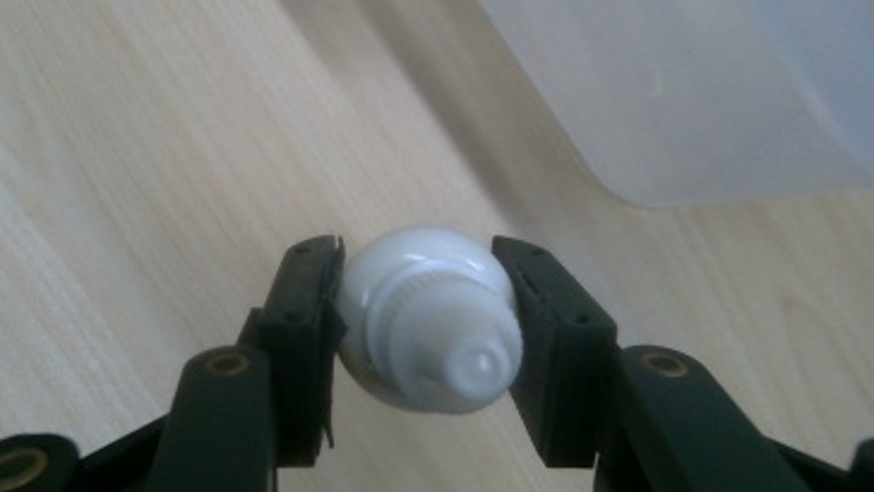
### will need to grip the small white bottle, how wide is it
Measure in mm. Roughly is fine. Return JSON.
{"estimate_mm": 28}

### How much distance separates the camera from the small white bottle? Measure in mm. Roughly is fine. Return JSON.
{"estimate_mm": 72}

